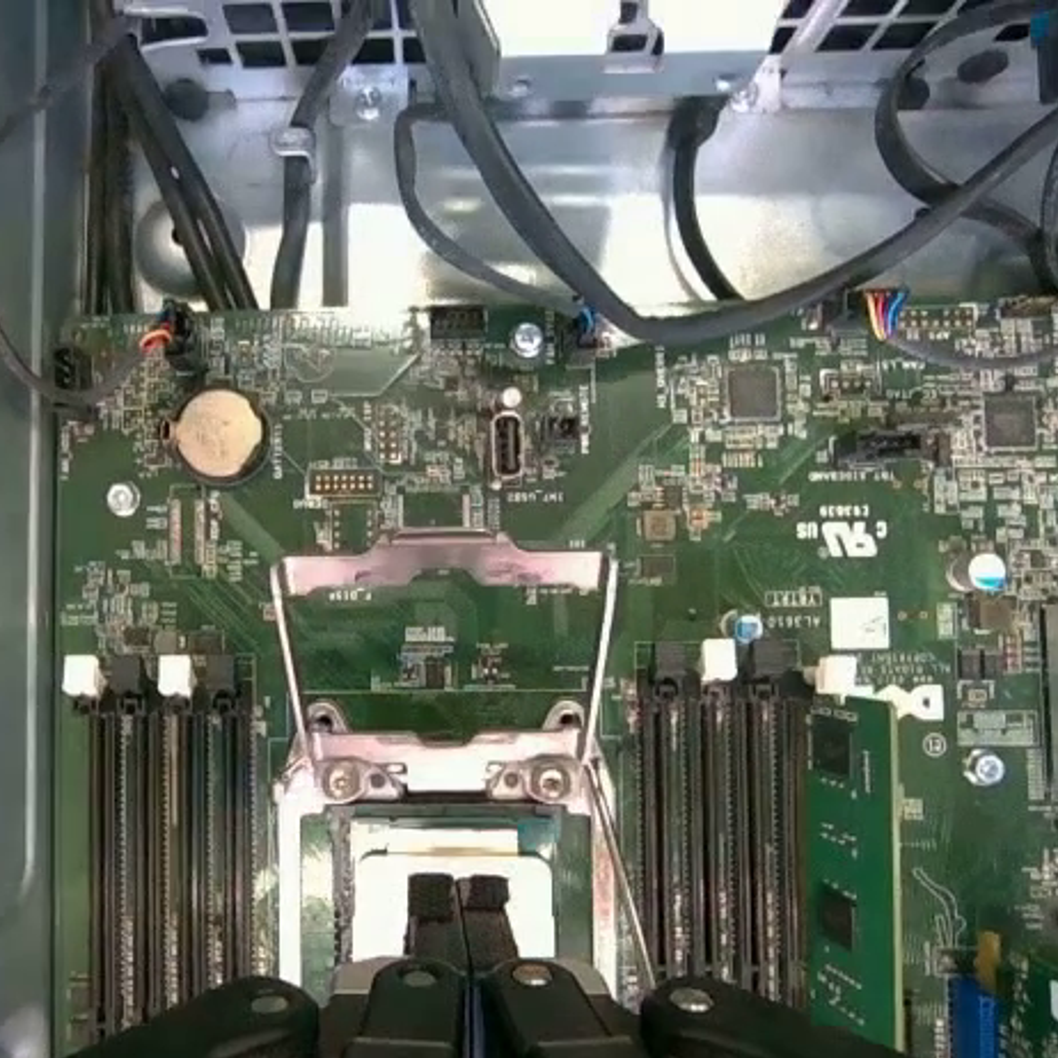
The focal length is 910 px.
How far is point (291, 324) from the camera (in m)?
0.213
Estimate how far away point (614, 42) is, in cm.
13.3
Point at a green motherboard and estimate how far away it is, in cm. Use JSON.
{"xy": [756, 571], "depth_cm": 20.6}
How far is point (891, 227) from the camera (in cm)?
22.2
